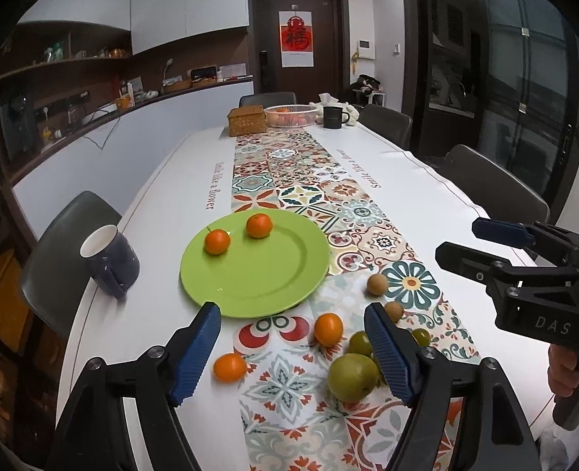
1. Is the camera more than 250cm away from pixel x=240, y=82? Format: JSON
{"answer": false}
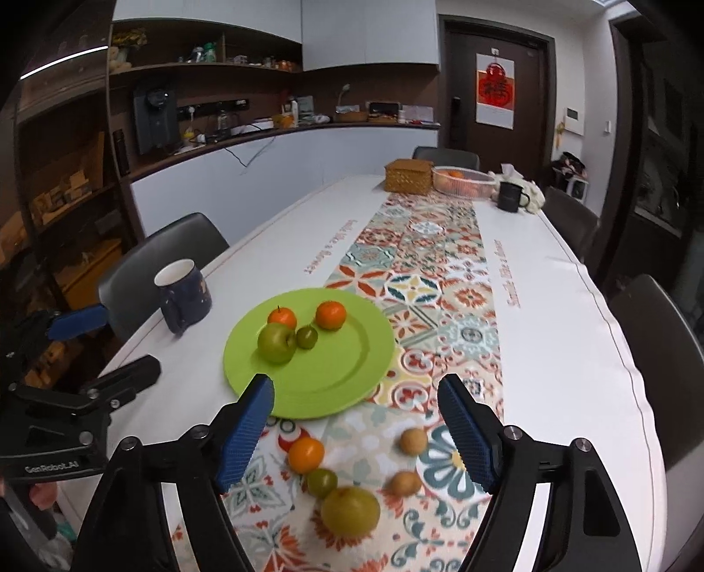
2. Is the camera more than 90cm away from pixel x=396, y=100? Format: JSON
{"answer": true}
